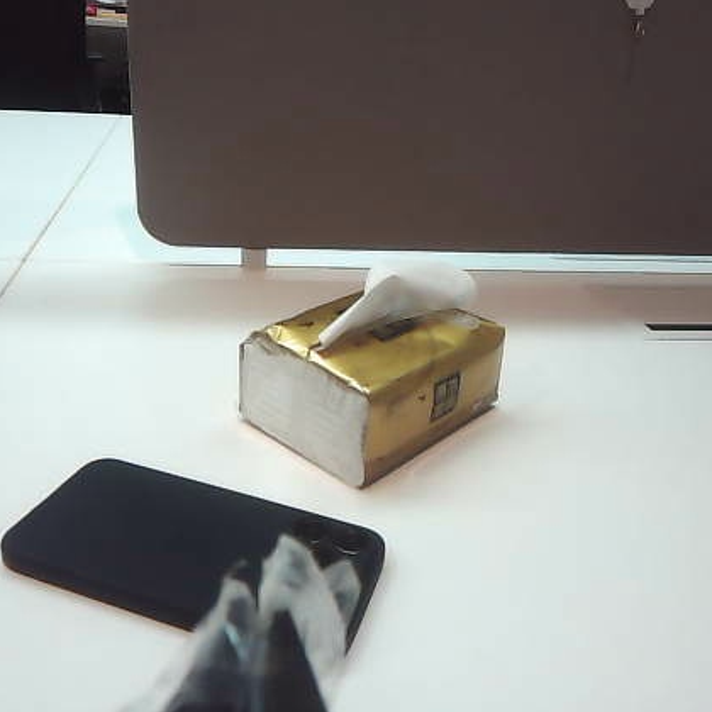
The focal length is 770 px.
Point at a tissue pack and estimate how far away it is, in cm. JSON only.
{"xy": [358, 406], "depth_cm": 39.2}
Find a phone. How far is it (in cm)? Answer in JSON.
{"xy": [143, 541], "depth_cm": 34.9}
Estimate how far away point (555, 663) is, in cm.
31.3
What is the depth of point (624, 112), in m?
0.678
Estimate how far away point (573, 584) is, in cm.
35.6
